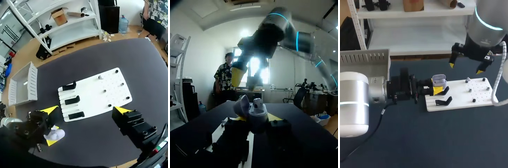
The direct distance between point (96,64) and the board seen at (99,91) works out to 131 mm.
Comparing the board seen at (99,91) with the held case seen at (56,133), the object at greater depth is the board.
From the lens, point (82,85) is about 318 mm away.
The direct distance between point (82,85) and the held case seen at (56,133) works out to 225 mm.
The estimated distance from point (105,24) to point (113,120) is 1619 mm.
The camera sees point (96,64) at a depth of 340 mm.
Straight-line distance, point (132,47) to point (68,82): 408 mm.
